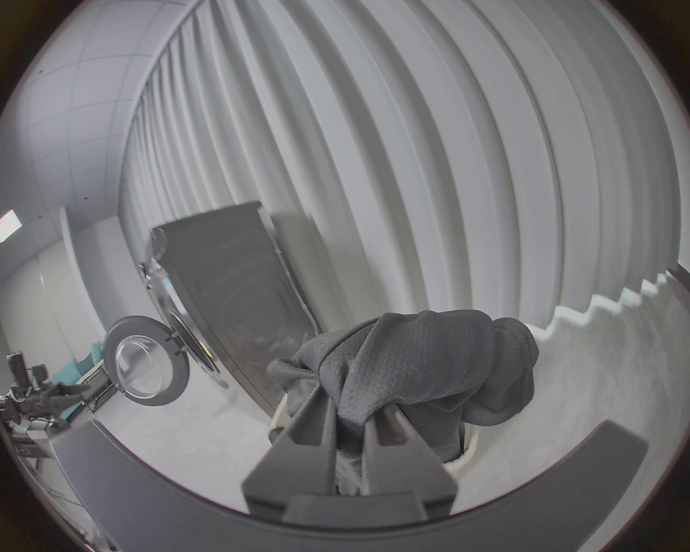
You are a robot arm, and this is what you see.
**Camera-wise, the surface at [280, 225] or the surface at [409, 121], which is closer?**
surface at [409, 121]

**Judging from the image, how far is the surface at [235, 177] from the surface at [396, 228], in cm? Just the number.**
81.7

**Depth estimate for the surface at [352, 160], please. Measure in cm. Just the number.**
59.8

**Which is closer to where the photo was taken from, the surface at [509, 299] or the surface at [372, 347]?**
surface at [372, 347]

**the surface at [396, 228] or the surface at [235, 177] nearer to camera**
surface at [396, 228]

**Can you estimate how far the surface at [372, 347] is from the surface at [352, 160], in cm? Just the number.**
68.3

**What's the 3D distance the surface at [280, 225] to the surface at [509, 299], in cm? Just the number.**
100.0

